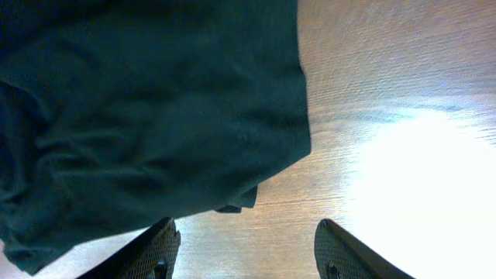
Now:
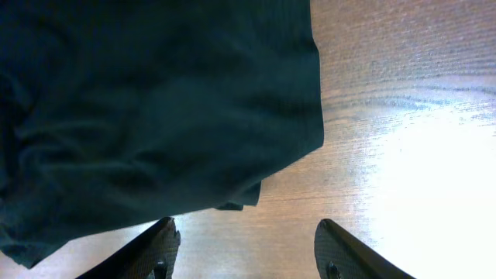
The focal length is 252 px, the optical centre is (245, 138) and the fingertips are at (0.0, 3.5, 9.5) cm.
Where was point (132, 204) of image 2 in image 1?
[139, 207]
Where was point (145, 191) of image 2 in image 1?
[152, 195]
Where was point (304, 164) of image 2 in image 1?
[295, 170]
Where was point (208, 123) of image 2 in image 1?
[211, 134]
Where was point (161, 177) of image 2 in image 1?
[168, 182]
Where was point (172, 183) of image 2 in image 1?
[178, 187]
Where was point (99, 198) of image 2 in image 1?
[108, 202]
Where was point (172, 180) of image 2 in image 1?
[178, 184]
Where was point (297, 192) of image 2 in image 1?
[290, 196]
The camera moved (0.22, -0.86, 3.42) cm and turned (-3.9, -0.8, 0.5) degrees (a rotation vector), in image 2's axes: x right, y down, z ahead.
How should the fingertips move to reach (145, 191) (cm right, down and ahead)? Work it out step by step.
In image 1: (152, 195)
Lens distortion: small
Corrected for the turn = (152, 195) rotated by (3.9, 0.8, -0.5) degrees = (158, 178)
Parallax in x = 158 - 145 = 13 px
Pixels from centre = 158 - 245 = -87 px
Depth = (focal length * move right - pixels from centre * move ahead) / parallax = (252 * 0.22 - (-87) * 3.42) / 13 = (55.44 - (-297.54)) / 13 = 352.98 / 13 = 27.2 cm
Right of the camera = (x - centre x) * depth / focal length = (145 - 245) * 27.2 / 252 = -10.8 cm
Down from the camera = (y - centre y) * depth / focal length = (191 - 138) * 27.2 / 252 = 5.7 cm
From the fingertips = (right, down, depth) - fingertips = (-10.8, 5.7, 27.2) - (0.0, 3.5, 9.5) = (-10.8, 2.2, 17.7) cm
Between the fingers? no
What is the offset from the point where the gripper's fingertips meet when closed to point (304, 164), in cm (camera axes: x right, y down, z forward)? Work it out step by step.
In image 1: (295, 170)
Lens distortion: small
Corrected for the turn = (295, 170) rotated by (3.9, 0.8, -0.5) degrees = (299, 152)
Parallax in y = 152 - 164 = -12 px
Pixels from centre = 152 - 138 = 14 px
Depth = (focal length * move down - pixels from centre * move ahead) / parallax = (252 * (-0.86) - 14 * 3.42) / (-12) = (-216.72 - 47.88) / (-12) = -264.6 / (-12) = 22.1 cm
Right of the camera = (x - centre x) * depth / focal length = (304 - 245) * 22.1 / 252 = 5.2 cm
Down from the camera = (y - centre y) * depth / focal length = (164 - 138) * 22.1 / 252 = 2.3 cm
From the fingertips = (right, down, depth) - fingertips = (5.2, 2.3, 22.1) - (0.0, 3.5, 9.5) = (5.2, -1.2, 12.6) cm
Between the fingers? no
